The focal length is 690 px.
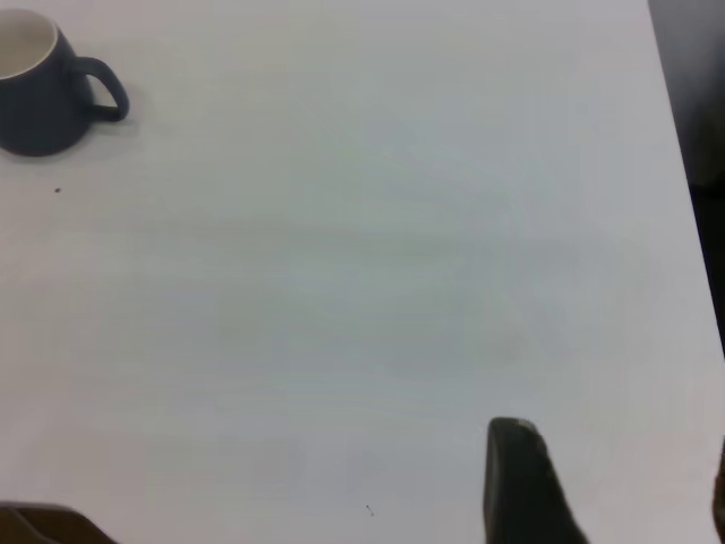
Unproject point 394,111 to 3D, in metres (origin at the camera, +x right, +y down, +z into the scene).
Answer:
(0.035, -0.150, 0.622)

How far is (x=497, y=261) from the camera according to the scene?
549 millimetres

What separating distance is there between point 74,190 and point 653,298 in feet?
1.543

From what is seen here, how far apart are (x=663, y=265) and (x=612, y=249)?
0.133 ft

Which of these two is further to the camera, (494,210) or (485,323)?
(494,210)

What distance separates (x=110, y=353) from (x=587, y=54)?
0.505 meters

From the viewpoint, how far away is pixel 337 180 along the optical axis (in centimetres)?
58.3

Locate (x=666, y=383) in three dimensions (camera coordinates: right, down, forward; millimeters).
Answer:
(225, 77, 504)

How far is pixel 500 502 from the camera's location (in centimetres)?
9.8

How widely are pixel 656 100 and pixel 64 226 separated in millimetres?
528

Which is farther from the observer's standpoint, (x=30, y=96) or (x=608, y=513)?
(x=30, y=96)

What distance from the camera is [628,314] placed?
53.0 centimetres

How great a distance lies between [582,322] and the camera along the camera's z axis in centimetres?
52.5

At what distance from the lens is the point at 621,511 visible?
0.459m

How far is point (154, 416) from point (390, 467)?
16.7 cm

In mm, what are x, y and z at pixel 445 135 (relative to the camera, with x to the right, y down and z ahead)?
(79, -126, 610)

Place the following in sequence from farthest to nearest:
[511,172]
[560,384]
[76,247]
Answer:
[511,172]
[76,247]
[560,384]

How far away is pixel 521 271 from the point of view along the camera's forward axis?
545 millimetres

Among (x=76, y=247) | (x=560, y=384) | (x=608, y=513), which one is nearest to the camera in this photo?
(x=608, y=513)

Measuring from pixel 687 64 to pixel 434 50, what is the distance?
45.9cm

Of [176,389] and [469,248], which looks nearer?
[176,389]

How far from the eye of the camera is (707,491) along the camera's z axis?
468 millimetres

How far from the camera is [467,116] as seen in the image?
0.621 m
